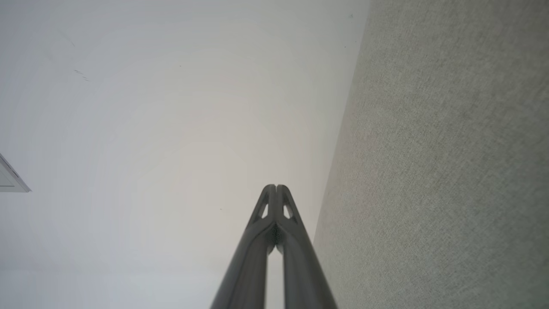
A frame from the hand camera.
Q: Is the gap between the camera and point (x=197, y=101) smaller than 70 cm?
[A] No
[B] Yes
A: [B] Yes
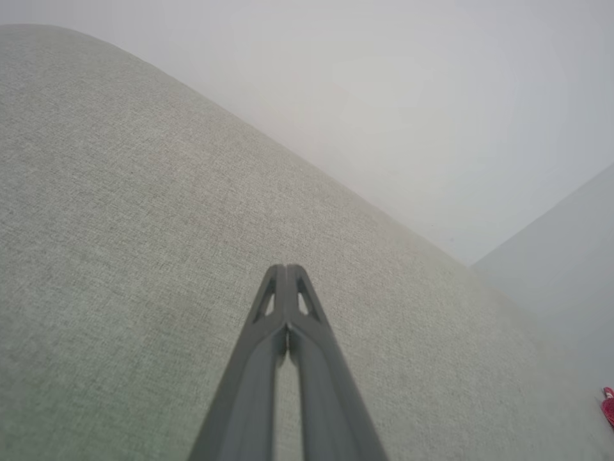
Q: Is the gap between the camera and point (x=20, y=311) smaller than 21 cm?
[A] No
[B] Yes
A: [B] Yes
